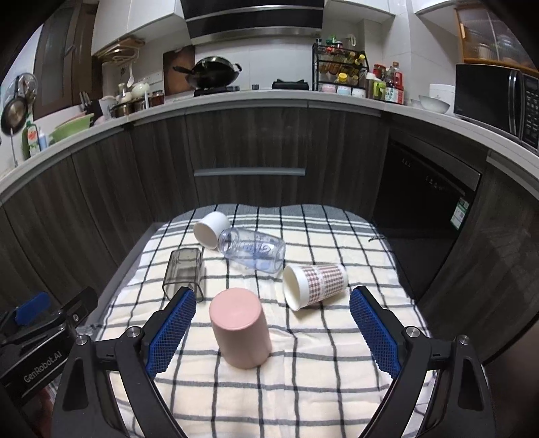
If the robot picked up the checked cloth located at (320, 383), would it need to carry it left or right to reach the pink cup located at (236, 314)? left
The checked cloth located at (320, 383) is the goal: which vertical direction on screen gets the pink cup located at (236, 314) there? down
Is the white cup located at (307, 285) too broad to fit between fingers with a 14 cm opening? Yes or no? no
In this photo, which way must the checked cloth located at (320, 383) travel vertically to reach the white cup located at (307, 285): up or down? up
